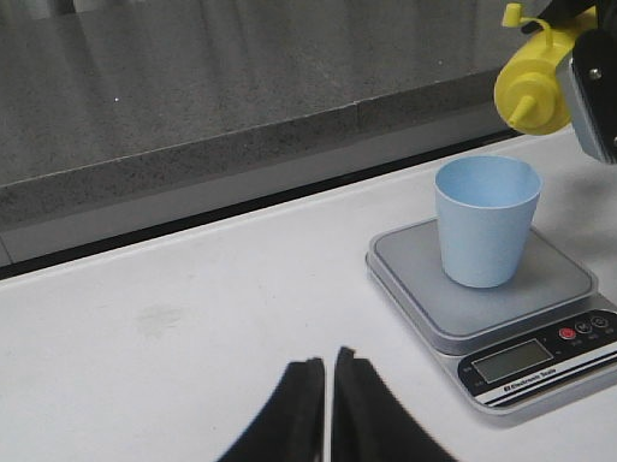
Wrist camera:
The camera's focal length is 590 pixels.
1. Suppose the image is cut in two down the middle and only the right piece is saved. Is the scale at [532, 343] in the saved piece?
yes
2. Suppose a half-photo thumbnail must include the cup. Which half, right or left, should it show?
right
